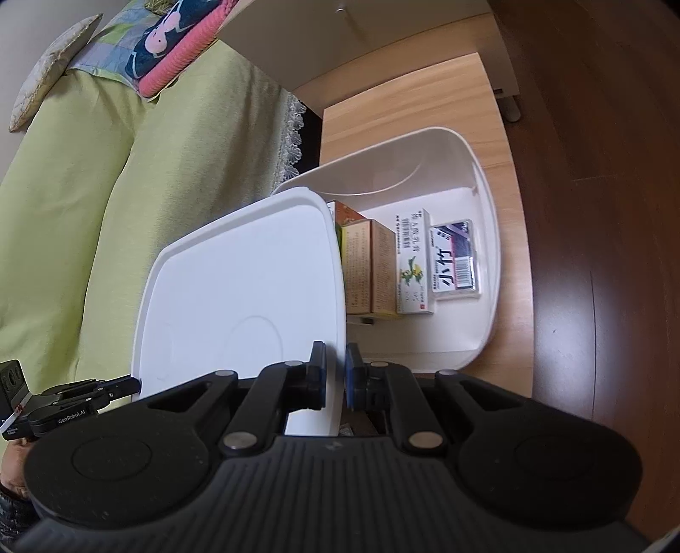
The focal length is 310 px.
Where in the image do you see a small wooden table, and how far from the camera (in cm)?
[425,98], 43.6 cm

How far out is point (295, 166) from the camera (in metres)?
0.730

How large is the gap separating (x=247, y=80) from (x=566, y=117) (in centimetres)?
71.5

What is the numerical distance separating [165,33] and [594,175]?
48.15 inches

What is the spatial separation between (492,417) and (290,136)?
783mm

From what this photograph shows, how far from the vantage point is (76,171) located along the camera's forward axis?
760mm

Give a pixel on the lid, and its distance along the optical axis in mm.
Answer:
[238, 277], 204 mm

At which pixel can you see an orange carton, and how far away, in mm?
[370, 268], 348 mm

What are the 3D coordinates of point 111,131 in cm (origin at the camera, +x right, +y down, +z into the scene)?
(-80.1, -51.7, 85.6)

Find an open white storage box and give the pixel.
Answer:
(485, 238)

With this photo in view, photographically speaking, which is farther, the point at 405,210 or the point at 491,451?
the point at 405,210

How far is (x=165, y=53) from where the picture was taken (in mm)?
770

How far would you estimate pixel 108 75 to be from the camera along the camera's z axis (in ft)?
2.530

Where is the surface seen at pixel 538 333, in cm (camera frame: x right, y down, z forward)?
(33.8, 9.7, 43.7)

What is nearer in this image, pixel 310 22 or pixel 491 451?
pixel 491 451

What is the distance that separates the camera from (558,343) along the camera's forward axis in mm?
411

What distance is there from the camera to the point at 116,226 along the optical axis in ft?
1.998

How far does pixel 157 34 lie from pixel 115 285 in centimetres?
86.0

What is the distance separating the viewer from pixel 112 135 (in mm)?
860

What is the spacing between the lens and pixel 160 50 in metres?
0.751

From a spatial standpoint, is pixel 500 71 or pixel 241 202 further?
pixel 241 202
